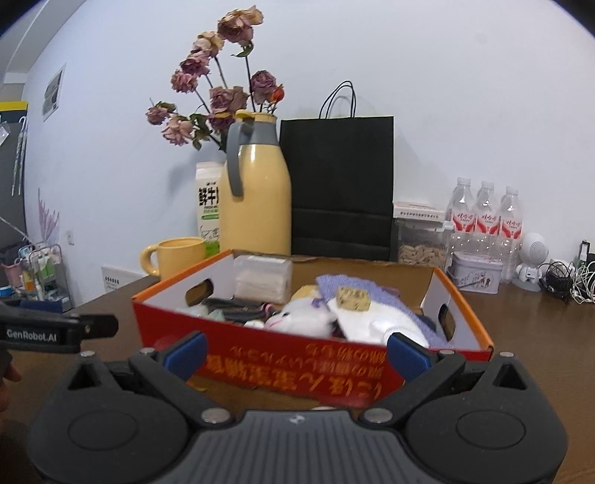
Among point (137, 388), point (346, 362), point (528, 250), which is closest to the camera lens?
point (137, 388)

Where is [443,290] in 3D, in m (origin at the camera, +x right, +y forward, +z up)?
(0.183, 0.311, -0.027)

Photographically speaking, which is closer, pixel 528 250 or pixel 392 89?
pixel 528 250

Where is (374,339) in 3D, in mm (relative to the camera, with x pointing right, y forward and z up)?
(65, 221, -59)

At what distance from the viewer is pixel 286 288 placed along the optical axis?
39.8cm

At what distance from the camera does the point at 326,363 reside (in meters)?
0.196

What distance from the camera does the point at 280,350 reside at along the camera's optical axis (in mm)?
202

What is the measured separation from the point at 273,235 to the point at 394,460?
0.457 metres

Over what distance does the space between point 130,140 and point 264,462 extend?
1.153m

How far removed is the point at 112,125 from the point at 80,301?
3.501 feet

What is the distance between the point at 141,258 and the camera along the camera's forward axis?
481 mm

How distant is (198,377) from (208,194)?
0.443 m

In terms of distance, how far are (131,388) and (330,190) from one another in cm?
53.0

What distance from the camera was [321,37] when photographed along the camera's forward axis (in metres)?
0.533

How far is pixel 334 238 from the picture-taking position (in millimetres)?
565

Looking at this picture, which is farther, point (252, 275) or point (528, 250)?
point (528, 250)

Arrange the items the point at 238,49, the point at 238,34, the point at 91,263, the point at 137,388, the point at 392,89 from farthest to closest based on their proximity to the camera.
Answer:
1. the point at 91,263
2. the point at 238,49
3. the point at 392,89
4. the point at 238,34
5. the point at 137,388

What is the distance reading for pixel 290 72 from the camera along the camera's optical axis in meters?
0.592

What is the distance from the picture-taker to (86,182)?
1.004m

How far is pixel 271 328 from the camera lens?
24.4 cm

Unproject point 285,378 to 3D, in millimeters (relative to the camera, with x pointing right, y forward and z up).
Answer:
(-10, 211, -88)

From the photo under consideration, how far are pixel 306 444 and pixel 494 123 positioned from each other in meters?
0.726

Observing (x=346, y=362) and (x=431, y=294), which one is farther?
(x=431, y=294)
